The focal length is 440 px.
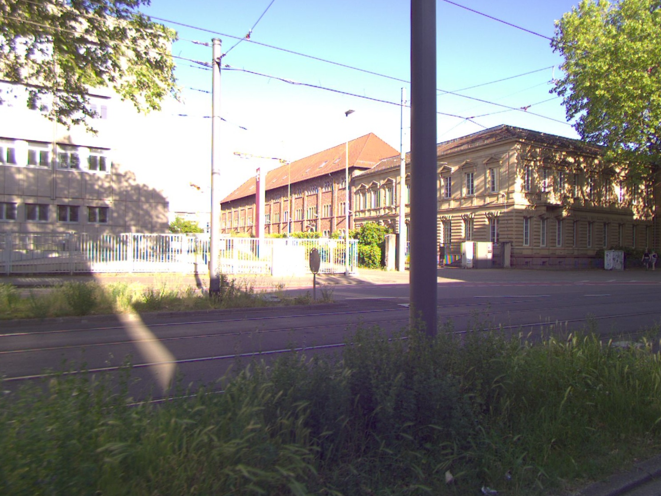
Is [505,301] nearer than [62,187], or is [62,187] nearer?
[505,301]

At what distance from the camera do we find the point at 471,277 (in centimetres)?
2310

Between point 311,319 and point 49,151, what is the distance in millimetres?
39449

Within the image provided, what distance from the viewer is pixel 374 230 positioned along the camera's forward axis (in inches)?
1244

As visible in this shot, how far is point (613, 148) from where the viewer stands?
2976 centimetres

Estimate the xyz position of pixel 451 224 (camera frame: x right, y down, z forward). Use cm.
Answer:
(1135, -208, 4137)

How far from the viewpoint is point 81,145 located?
39717 mm

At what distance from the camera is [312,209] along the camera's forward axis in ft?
217

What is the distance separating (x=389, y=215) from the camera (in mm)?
49530

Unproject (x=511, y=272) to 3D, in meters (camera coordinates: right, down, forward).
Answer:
(11.54, 1.48, 28.20)

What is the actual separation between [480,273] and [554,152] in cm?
1812

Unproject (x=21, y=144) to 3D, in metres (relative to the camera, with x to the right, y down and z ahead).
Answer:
(-26.72, -8.58, 37.43)

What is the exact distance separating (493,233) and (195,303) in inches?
1280

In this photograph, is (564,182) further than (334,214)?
No

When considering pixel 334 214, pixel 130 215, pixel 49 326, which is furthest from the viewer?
pixel 334 214

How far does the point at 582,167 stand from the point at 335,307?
1545 inches

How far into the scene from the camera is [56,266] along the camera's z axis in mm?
20383

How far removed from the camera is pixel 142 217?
4210cm

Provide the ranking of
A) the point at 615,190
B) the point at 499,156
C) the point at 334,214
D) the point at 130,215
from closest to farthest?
the point at 499,156
the point at 130,215
the point at 615,190
the point at 334,214

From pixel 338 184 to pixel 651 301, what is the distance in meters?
48.4

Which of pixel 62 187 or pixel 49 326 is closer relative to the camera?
pixel 49 326

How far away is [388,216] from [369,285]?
33.4 metres

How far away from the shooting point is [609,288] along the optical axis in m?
17.2
